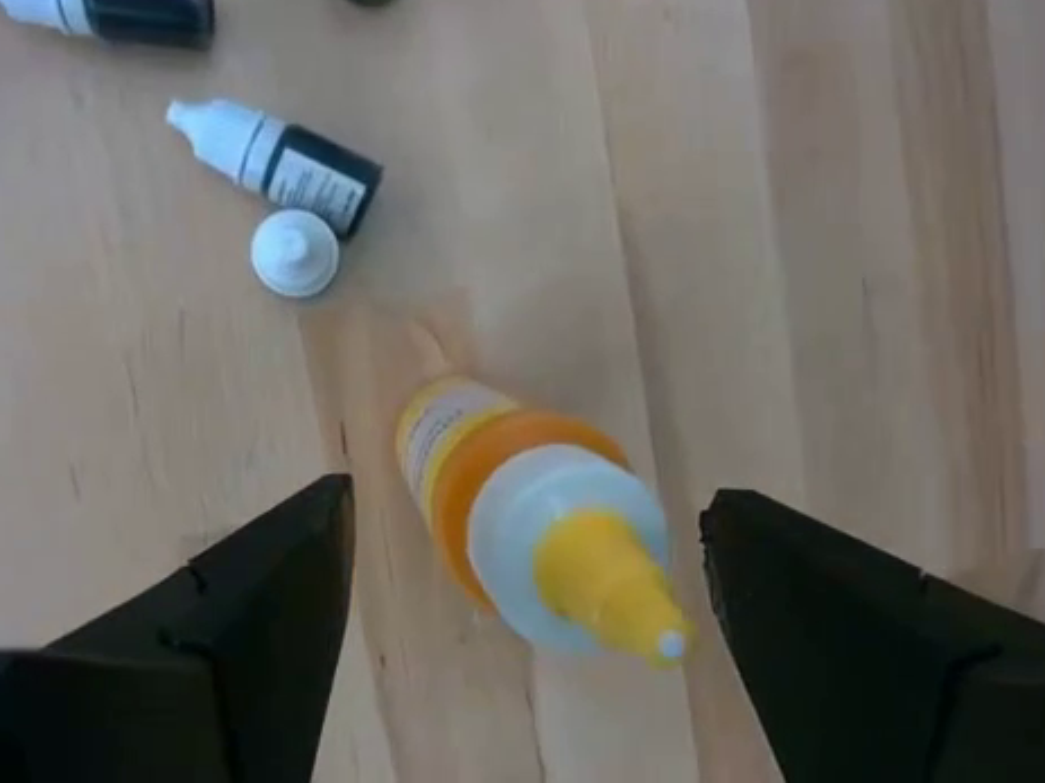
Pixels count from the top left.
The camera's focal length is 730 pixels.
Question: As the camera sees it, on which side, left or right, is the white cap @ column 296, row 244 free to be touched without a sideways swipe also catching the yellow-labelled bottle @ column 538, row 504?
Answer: Left

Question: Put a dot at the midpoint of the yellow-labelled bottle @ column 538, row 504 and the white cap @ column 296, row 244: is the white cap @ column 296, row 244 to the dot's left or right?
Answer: Left

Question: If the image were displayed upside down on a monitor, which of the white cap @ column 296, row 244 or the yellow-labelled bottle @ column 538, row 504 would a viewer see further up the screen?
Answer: The yellow-labelled bottle

